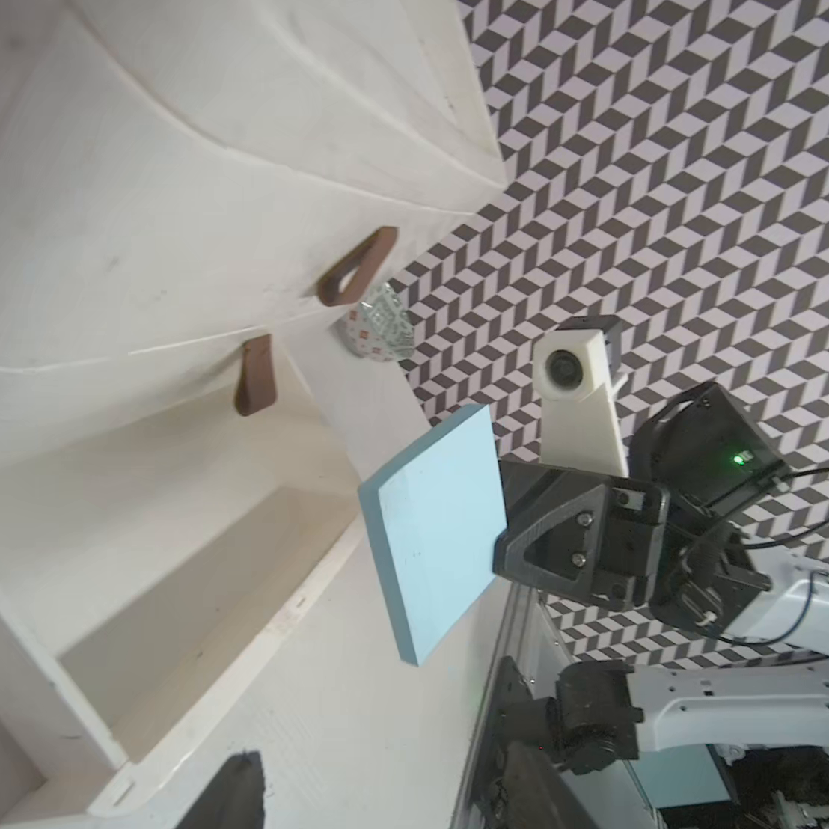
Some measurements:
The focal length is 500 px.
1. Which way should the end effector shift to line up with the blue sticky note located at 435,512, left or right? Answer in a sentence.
Relative to the gripper, the blue sticky note located at 435,512 is on the right.
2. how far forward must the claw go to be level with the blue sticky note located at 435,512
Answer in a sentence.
Only counting the approach direction, the blue sticky note located at 435,512 is forward of the fingertip plane by 0.114 m.
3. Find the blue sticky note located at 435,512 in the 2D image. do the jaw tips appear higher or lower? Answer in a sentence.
In the 2D image, the jaw tips appear lower than the blue sticky note located at 435,512.
